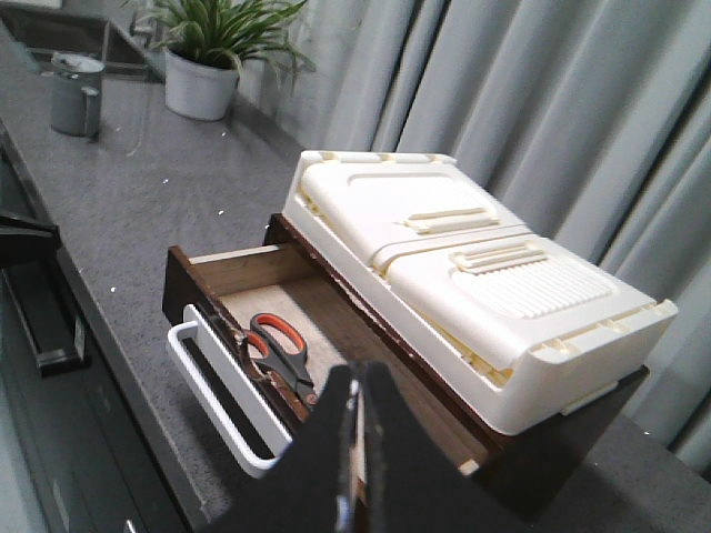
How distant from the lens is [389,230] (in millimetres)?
514

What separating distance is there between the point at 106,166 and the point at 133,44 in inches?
32.70

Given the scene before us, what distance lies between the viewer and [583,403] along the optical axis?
1.496ft

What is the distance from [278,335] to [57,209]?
50.3cm

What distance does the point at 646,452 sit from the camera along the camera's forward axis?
2.490 feet

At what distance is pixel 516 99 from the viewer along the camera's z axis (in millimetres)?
939

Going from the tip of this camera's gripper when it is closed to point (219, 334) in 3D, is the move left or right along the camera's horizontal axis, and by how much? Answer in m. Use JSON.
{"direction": "left", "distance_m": 0.120}

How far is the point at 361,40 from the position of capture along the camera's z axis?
118.4 cm

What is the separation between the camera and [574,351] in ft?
1.285

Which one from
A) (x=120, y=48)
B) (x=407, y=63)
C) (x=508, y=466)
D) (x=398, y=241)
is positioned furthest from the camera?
(x=120, y=48)

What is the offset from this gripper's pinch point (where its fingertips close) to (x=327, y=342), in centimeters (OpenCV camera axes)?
(-3.4, 5.9, 44.4)

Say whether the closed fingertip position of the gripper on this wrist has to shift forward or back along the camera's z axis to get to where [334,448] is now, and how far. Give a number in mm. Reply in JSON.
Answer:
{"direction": "back", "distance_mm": 38}

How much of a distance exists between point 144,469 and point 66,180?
1.703 feet

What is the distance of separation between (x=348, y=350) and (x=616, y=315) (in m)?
0.251

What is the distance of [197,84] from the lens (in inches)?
48.65

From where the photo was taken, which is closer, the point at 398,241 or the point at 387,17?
the point at 398,241

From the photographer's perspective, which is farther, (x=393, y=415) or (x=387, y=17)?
(x=387, y=17)

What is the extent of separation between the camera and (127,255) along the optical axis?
2.599 ft

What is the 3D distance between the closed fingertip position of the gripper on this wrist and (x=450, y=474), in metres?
0.046

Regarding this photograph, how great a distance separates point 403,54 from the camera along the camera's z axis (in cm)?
111.9

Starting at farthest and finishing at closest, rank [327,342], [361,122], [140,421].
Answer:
1. [361,122]
2. [140,421]
3. [327,342]

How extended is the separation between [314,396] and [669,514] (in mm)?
505

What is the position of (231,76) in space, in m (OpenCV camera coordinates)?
(-0.294, -0.411, 1.255)

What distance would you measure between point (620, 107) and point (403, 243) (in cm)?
52.7

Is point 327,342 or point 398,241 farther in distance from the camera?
point 327,342

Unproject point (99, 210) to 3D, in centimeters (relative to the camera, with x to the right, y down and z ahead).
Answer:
(-41.1, -7.0, 86.4)

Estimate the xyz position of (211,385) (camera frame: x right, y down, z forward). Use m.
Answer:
(-0.124, 0.110, 0.457)
